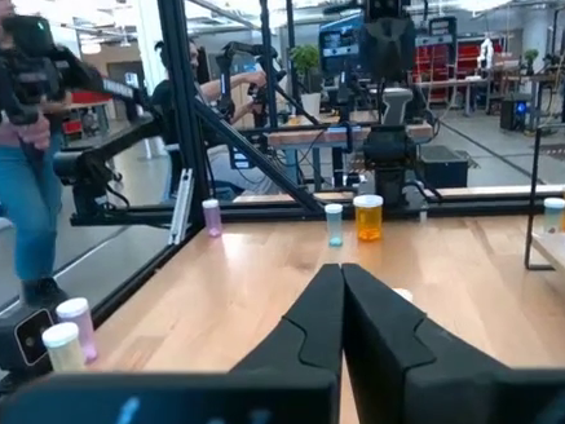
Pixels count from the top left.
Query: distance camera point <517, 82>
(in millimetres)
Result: Roughly 4083 mm from the viewpoint.
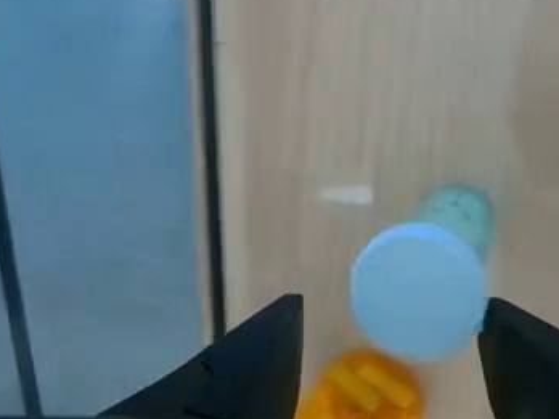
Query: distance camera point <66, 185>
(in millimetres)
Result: Roughly 1449 mm from the viewpoint.
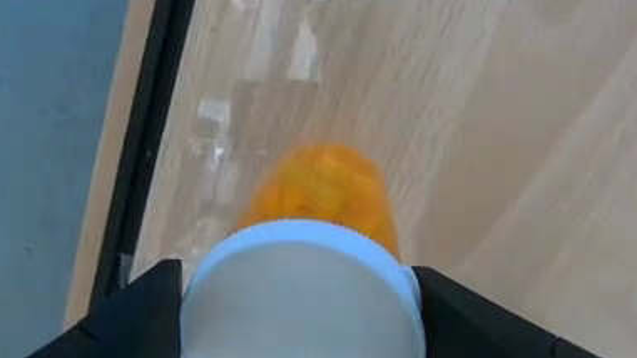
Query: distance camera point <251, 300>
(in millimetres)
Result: Roughly 96 mm from the viewpoint.
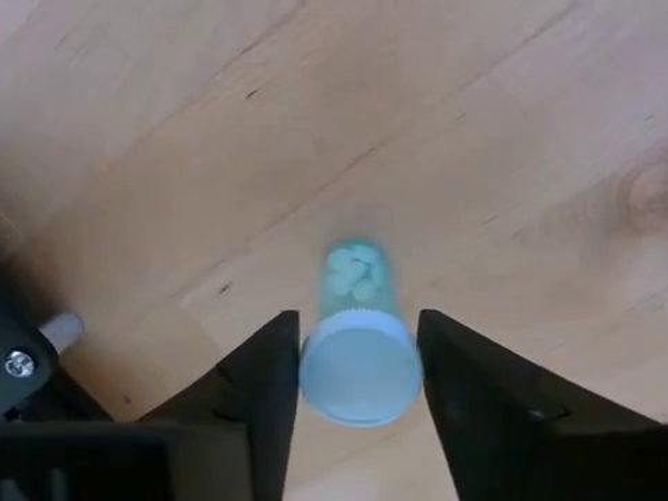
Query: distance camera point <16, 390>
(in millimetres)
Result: Roughly 145 mm from the viewpoint.
